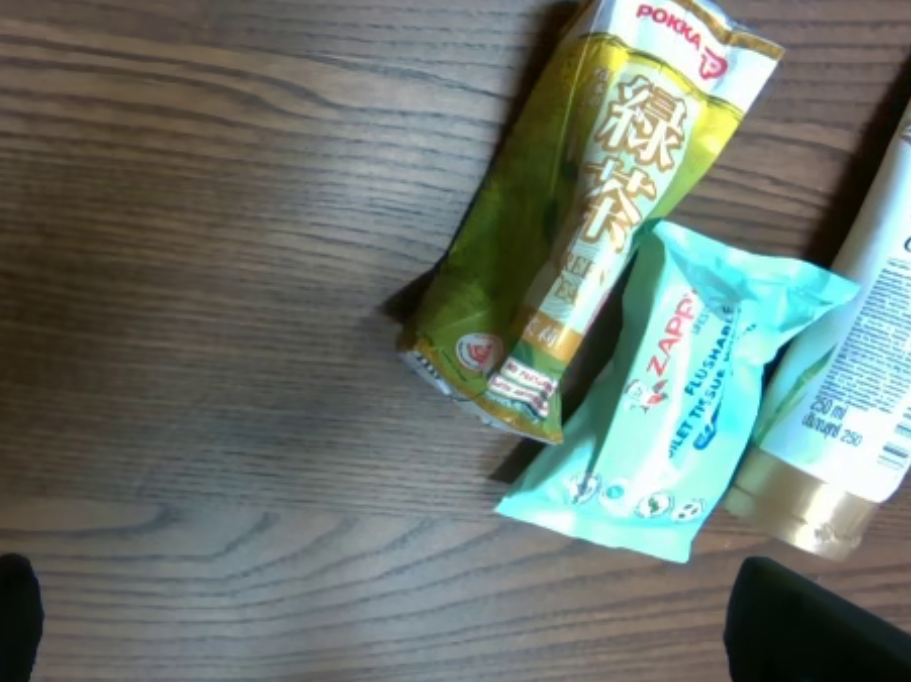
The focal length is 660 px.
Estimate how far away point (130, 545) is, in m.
0.25
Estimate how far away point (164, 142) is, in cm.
21.2
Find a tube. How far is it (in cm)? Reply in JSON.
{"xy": [875, 368], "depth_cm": 21.5}
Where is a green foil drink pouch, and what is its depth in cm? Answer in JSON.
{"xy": [655, 75], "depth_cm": 17.1}
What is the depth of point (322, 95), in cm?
21.3
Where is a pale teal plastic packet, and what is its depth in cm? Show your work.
Position in the image: (623, 489)
Endpoints: (600, 543), (754, 254)
Span in the image = sqrt((754 - 600)**2 + (543 - 254)**2) = 327 px
Real span ~ 11.6 cm
Distance from the camera = focal length * real span / span in the image = 660 * 11.6 / 327 = 23.4 cm
